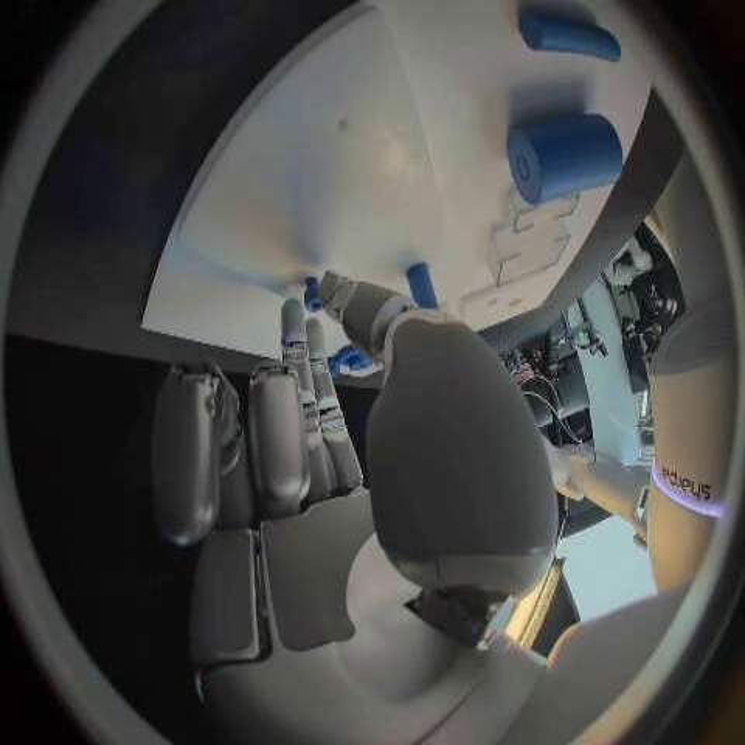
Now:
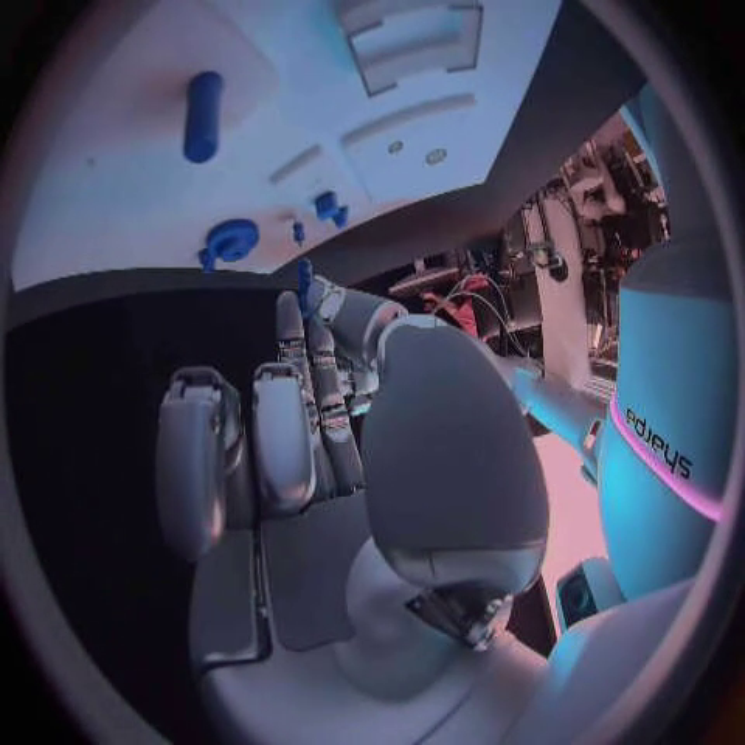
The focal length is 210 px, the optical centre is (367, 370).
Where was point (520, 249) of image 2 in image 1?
[562, 335]
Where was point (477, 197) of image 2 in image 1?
[533, 316]
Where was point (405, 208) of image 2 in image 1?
[481, 332]
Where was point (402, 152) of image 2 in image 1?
[494, 303]
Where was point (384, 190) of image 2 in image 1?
[472, 323]
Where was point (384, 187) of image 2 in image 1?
[473, 322]
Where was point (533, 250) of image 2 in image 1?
[573, 334]
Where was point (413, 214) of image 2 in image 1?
[484, 334]
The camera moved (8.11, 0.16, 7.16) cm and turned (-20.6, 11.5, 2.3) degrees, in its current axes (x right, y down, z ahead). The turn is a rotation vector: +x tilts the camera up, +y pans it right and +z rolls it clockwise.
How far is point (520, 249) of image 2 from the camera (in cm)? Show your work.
Same point in image 1: (562, 335)
Lens distortion: too large to triangulate
Estimated depth ≈ 114.1 cm
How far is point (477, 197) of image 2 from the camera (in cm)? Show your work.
Same point in image 1: (533, 316)
Lens distortion: too large to triangulate
Estimated depth ≈ 28.2 cm
